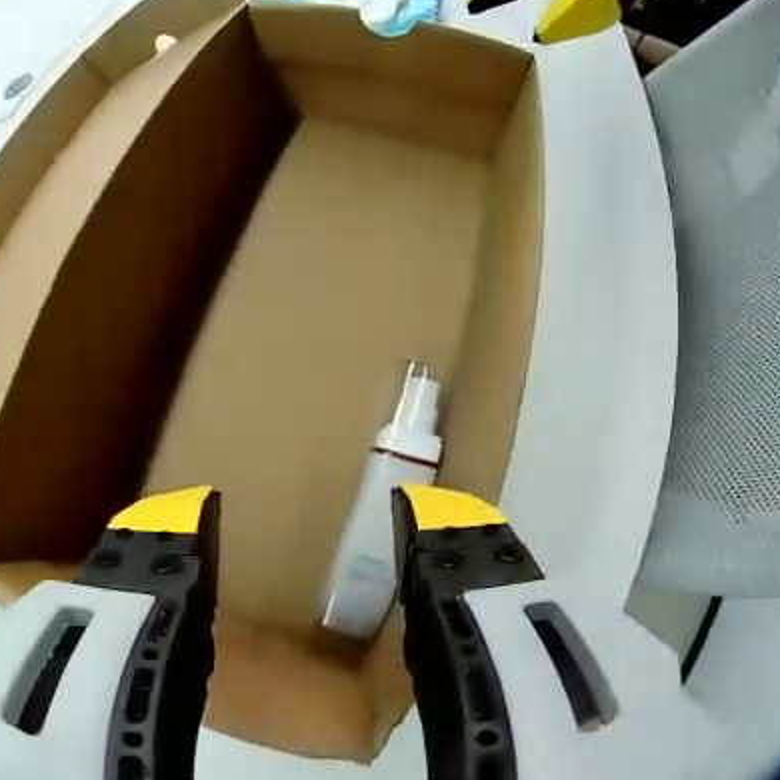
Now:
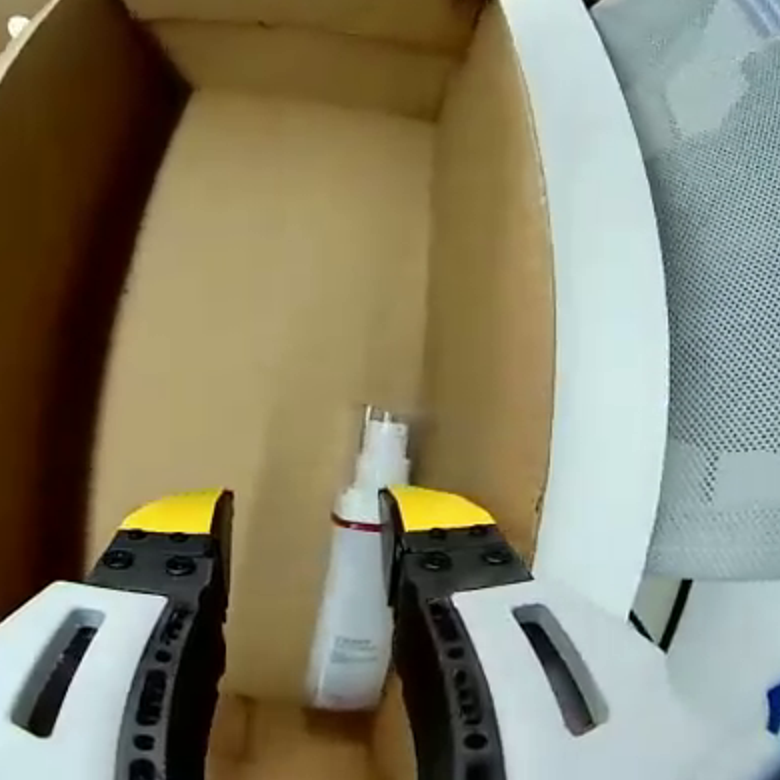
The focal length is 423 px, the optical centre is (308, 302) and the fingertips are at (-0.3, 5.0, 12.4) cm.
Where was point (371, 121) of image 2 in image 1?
[437, 157]
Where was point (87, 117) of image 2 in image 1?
[222, 126]
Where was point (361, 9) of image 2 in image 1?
[437, 70]
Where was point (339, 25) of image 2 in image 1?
[419, 80]
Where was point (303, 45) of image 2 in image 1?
[389, 92]
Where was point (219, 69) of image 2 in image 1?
[324, 103]
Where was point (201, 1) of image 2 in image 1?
[318, 50]
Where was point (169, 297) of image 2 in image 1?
[263, 276]
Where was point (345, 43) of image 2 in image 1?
[421, 94]
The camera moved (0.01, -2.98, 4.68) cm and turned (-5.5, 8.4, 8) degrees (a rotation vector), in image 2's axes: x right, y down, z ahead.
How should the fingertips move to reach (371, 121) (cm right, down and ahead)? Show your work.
In image 1: (437, 157)
Lens distortion: too large to triangulate
Estimated depth: about 19.0 cm
Right of the camera: about 3.1 cm
Down from the camera: about -8.8 cm
Offset = (right, down, depth) - fingertips = (3.1, -8.8, 19.0) - (-0.3, 5.0, 12.4) = (3.4, -13.8, 6.6) cm
If I closed now, would that point be between the fingertips? no
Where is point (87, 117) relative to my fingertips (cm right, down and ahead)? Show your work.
In image 1: (222, 126)
Lens distortion: too large to triangulate
Estimated depth: about 13.8 cm
Right of the camera: about -8.7 cm
Down from the camera: about -7.3 cm
Offset = (right, down, depth) - fingertips = (-8.7, -7.3, 13.8) - (-0.3, 5.0, 12.4) = (-8.4, -12.3, 1.4) cm
If I closed now, would that point be between the fingertips? no
